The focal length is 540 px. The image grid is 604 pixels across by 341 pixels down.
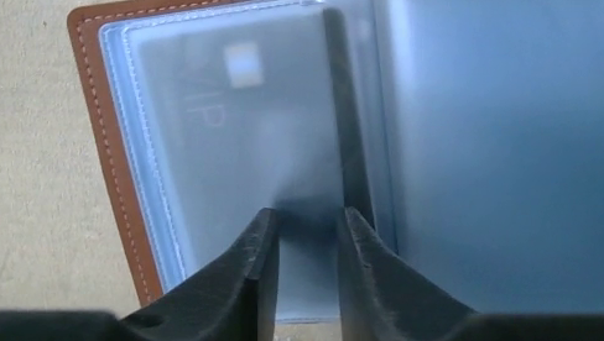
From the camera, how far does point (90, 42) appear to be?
153 millimetres

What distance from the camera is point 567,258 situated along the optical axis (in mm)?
149

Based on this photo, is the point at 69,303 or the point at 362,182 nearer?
the point at 362,182

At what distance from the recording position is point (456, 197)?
0.147 metres

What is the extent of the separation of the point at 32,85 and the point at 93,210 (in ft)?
0.140

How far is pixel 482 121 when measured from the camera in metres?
0.138

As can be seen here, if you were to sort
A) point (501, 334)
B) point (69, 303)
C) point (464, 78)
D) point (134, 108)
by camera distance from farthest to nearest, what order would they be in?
point (69, 303) > point (134, 108) > point (464, 78) > point (501, 334)

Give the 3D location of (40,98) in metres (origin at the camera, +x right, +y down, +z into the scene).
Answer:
(-0.080, -0.022, 0.164)

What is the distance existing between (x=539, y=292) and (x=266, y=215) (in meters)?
0.083

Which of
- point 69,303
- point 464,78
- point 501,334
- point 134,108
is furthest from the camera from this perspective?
point 69,303

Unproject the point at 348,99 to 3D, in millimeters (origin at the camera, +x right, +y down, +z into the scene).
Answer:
(12, -19, 143)

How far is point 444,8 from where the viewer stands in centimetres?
13.0

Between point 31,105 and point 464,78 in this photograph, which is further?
point 31,105

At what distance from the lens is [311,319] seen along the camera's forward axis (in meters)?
0.172

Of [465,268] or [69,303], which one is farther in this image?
[69,303]

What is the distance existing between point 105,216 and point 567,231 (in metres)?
0.139

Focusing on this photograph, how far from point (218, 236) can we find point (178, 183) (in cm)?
2.0

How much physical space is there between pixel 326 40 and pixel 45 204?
0.353ft

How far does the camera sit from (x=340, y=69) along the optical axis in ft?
0.462

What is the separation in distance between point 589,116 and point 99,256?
0.154 m

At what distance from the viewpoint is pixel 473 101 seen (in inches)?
5.39

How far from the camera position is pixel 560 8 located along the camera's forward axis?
4.95 inches

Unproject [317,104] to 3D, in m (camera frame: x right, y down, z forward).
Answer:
(0.004, -0.018, 0.145)
